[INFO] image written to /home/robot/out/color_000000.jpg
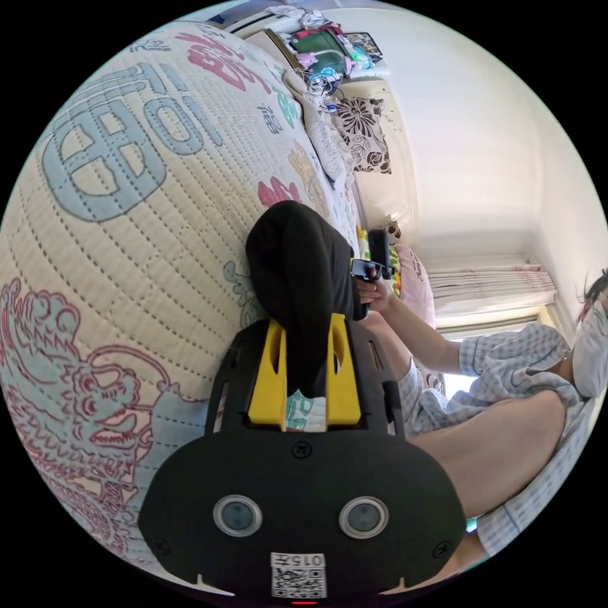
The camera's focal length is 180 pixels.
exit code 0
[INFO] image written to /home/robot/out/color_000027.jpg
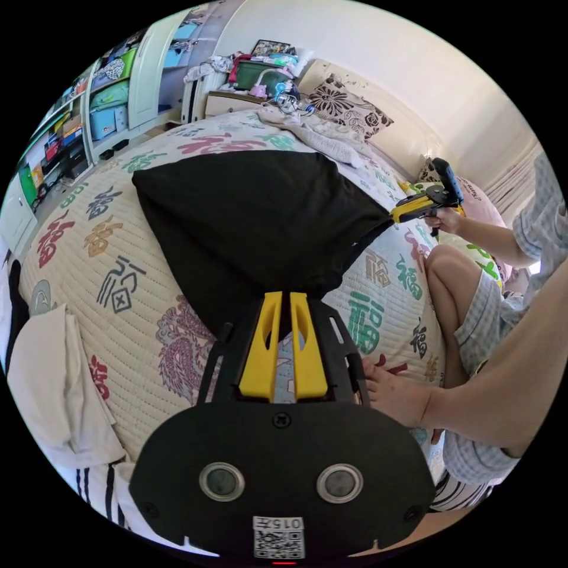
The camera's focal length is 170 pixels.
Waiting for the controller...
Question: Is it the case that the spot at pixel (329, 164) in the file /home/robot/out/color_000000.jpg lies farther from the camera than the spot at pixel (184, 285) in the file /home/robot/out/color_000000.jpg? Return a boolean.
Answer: true

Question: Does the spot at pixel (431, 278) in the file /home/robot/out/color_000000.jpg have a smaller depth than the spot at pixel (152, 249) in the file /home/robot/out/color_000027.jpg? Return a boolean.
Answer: false

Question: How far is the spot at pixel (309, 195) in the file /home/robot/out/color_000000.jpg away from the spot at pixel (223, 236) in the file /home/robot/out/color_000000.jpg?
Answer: 23.5cm

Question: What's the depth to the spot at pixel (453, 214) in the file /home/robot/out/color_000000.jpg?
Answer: 138.4cm

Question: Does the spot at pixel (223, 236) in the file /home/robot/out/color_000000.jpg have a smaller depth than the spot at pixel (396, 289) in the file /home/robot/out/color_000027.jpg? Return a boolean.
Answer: true

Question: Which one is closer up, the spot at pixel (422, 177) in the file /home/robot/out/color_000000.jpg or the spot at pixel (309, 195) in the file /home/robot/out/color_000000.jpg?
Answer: the spot at pixel (309, 195) in the file /home/robot/out/color_000000.jpg

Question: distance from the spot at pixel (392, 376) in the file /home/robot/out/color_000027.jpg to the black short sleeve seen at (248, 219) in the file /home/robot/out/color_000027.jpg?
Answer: 34.2cm

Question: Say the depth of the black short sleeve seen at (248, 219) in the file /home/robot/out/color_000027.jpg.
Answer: 21.1cm

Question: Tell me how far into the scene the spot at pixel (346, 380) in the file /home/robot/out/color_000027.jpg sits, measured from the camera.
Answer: 6.3cm

